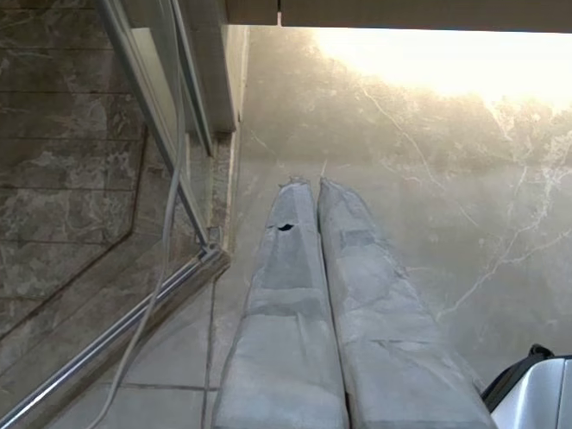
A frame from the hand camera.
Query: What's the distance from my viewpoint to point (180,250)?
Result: 27.8 inches.
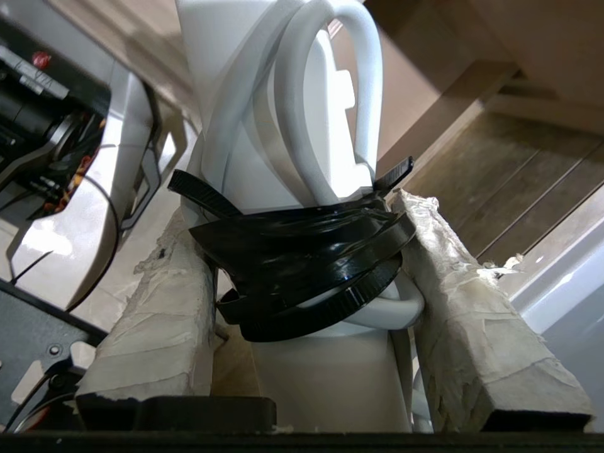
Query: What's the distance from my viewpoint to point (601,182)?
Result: 23.6 inches.
